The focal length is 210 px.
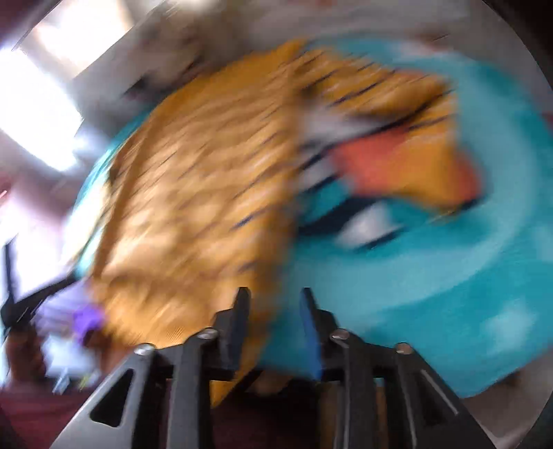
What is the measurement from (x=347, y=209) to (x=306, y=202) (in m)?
0.04

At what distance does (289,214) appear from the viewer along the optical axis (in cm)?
18.4

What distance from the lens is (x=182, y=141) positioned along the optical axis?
285 mm

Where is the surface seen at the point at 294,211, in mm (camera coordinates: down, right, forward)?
(-23, 20, 189)

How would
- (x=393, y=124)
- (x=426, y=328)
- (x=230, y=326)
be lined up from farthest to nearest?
1. (x=393, y=124)
2. (x=426, y=328)
3. (x=230, y=326)

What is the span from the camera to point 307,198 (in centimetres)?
19.0

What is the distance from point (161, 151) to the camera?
303mm

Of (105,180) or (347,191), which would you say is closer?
(347,191)

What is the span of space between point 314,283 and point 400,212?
0.10 m

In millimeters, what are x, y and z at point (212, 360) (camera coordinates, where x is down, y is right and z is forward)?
(43, -21, 64)

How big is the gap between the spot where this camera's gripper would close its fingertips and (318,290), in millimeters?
48

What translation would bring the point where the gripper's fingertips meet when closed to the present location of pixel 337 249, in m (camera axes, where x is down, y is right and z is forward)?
(-0.026, 0.051, 0.037)

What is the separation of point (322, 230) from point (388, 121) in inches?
5.77

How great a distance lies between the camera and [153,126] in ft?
1.12

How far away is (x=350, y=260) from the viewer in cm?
16.0

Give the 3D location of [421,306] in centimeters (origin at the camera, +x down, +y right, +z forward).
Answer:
(5.3, 11.4, 12.8)

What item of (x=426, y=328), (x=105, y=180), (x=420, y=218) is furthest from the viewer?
(x=105, y=180)

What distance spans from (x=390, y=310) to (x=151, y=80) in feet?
1.90

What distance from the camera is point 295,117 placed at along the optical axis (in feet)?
0.73

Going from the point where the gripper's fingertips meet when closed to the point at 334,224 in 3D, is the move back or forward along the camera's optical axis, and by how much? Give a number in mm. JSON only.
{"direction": "forward", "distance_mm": 45}

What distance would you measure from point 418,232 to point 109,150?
756 millimetres

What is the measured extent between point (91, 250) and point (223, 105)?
1.229 ft

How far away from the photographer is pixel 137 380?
4.7 cm

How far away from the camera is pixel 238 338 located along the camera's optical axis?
0.254ft

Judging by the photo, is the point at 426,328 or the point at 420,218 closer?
the point at 426,328

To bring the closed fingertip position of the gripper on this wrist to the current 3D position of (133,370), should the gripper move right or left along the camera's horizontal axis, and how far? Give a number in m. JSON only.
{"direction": "left", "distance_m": 0.049}

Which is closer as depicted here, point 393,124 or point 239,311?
point 239,311
